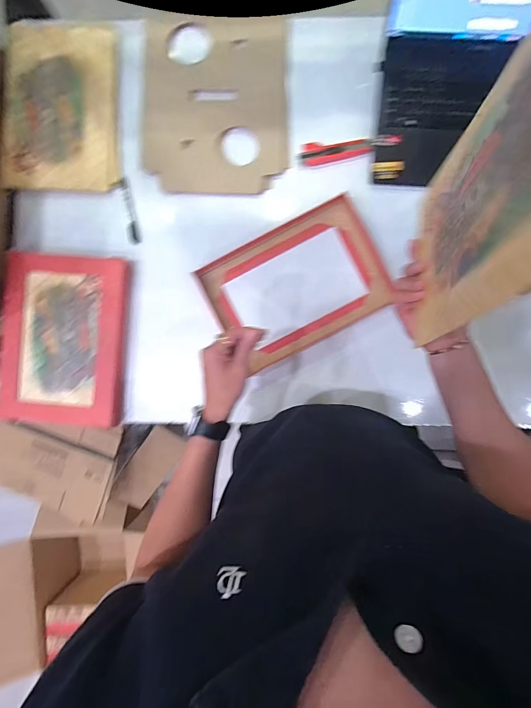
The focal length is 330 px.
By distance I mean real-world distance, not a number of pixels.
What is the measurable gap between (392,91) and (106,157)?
1.802 feet

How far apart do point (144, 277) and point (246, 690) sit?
651 mm

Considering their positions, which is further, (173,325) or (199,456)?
(173,325)

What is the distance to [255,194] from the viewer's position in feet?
2.18

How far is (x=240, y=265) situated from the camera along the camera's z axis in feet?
2.14

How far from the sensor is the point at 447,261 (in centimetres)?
35.1

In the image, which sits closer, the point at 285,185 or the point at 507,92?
the point at 507,92

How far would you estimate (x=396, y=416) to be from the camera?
2.070 ft

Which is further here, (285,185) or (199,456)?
(285,185)

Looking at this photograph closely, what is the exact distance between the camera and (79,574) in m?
1.34

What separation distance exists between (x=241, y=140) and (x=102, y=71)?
0.30 meters

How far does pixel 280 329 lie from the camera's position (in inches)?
26.11

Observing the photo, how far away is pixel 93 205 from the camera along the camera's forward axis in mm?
651

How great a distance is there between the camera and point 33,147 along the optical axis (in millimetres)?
650

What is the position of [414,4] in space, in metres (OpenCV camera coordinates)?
(0.250, -0.586, 0.574)

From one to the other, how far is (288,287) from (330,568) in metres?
0.52

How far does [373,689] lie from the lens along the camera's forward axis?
0.502 ft

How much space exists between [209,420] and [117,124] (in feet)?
2.00

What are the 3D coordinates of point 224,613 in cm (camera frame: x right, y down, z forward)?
(-2.5, 15.9, 20.0)

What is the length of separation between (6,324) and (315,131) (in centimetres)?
76.2

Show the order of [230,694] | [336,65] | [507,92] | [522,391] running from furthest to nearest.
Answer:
[336,65] > [522,391] > [507,92] > [230,694]

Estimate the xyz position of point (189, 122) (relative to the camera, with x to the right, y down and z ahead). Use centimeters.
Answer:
(-14.7, -44.9, 66.3)

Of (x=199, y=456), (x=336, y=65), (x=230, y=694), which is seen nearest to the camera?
(x=230, y=694)
